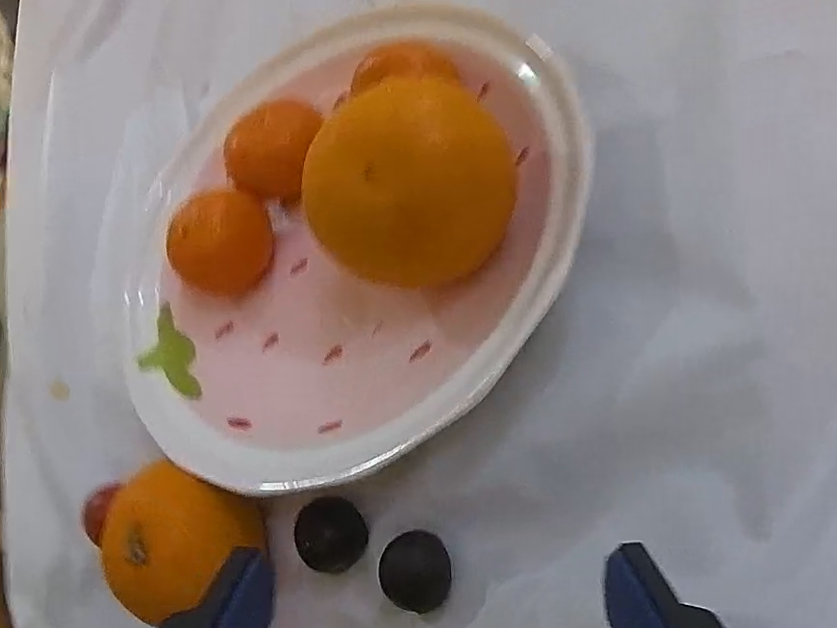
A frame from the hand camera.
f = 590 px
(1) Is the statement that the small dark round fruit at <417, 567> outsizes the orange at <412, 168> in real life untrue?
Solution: Yes
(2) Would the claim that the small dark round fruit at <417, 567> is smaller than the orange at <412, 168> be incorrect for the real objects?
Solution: No
